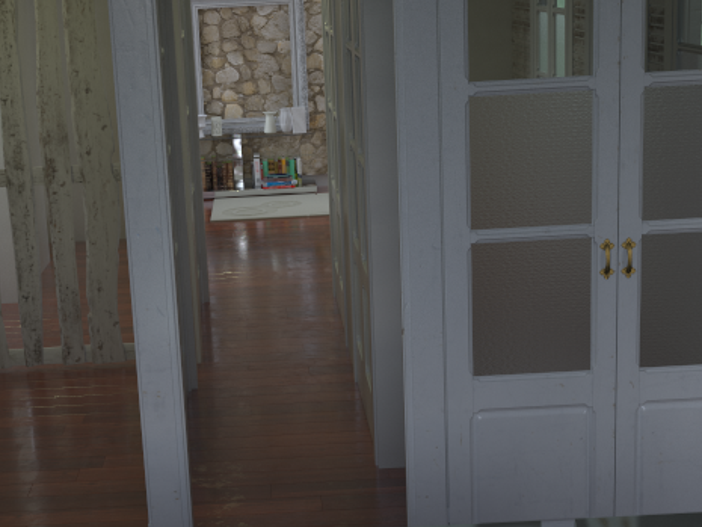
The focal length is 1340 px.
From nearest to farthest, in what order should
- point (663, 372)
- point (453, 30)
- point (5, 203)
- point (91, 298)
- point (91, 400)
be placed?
point (453, 30), point (663, 372), point (91, 400), point (91, 298), point (5, 203)

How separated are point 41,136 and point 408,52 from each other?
329cm

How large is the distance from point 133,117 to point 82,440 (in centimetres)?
239

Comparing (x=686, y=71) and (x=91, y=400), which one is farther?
(x=91, y=400)

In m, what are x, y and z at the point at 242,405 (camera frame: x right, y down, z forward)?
(-0.51, 0.66, 6.21)

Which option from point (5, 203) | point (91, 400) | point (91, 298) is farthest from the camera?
point (5, 203)

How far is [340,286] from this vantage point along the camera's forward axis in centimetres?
758

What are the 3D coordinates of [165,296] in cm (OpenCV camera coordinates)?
(-55, 10, 393)

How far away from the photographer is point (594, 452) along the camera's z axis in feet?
13.6

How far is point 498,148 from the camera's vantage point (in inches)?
155

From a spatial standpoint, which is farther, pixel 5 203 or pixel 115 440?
pixel 5 203

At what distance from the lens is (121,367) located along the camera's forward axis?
6880 millimetres

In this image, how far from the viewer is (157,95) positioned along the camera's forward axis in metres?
3.82

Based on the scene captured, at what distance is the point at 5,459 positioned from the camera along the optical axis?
558cm

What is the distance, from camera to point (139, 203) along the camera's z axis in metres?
3.86

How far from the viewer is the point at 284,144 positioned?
12.3 metres

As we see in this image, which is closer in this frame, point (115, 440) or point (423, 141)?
point (423, 141)

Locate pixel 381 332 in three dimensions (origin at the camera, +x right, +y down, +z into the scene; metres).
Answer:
(0.12, 0.27, 5.25)

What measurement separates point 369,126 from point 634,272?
1.41 m

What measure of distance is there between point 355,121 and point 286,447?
1.41 m

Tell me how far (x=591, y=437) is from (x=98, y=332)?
342 cm

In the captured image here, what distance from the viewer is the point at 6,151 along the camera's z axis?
6.64 m

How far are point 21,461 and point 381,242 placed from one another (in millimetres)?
1810
